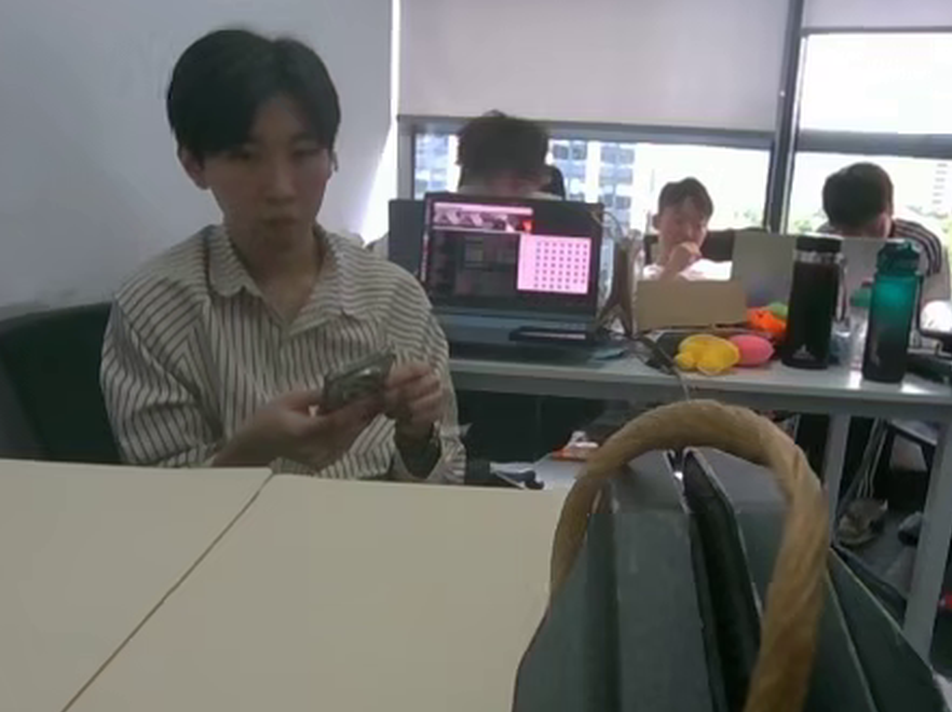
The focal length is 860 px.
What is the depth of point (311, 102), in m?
0.912
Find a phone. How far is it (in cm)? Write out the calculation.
Location: (359, 378)
Edges: (323, 393), (390, 368)
Span in pixels = √((390 - 323)² + (393 - 368)²) = 72 px
True span ≈ 7.3 cm
Depth = focal length · true span / span in pixels = 860 · 7.3 / 72 = 87.2 cm
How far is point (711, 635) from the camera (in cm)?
6.7
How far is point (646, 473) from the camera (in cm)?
9.0
